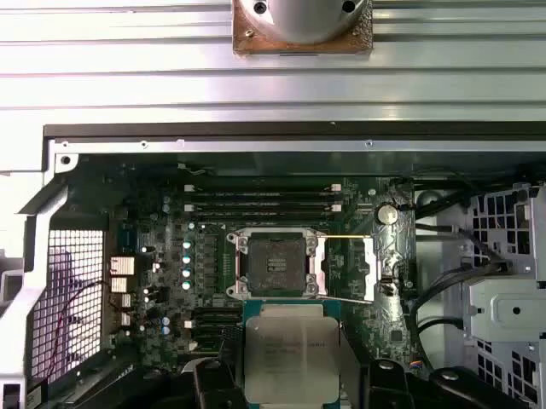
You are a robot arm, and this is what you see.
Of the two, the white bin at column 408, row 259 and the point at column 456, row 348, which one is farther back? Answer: The camera can't see the white bin from here.
